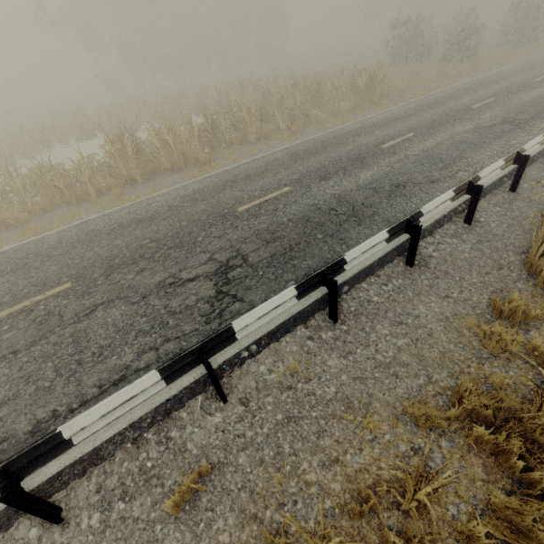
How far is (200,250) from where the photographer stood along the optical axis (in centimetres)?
634

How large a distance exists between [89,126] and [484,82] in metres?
25.1

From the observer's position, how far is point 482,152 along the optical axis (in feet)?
28.2

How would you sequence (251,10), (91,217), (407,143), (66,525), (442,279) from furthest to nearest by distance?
(251,10)
(407,143)
(91,217)
(442,279)
(66,525)

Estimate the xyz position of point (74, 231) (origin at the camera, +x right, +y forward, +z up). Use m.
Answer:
(-5.55, 8.15, 1.14)

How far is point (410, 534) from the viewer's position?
2.47 metres

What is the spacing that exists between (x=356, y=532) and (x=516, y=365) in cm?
285

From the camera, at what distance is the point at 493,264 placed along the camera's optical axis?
519 cm

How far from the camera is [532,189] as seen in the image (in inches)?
276

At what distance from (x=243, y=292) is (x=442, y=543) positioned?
3870mm

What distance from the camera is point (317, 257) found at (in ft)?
18.7

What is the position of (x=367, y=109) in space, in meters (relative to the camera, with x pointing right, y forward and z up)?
(5.22, 15.83, 8.87)

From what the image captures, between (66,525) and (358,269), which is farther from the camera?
(358,269)

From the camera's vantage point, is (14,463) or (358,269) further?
(358,269)

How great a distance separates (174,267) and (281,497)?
439 centimetres

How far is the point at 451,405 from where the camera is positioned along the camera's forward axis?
3.45m

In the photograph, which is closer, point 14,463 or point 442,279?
point 14,463

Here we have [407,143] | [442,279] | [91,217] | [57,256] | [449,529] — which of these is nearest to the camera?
[449,529]

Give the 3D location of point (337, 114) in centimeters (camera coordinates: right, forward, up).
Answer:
(348, 1551, 840)

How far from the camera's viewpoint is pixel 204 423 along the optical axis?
143 inches
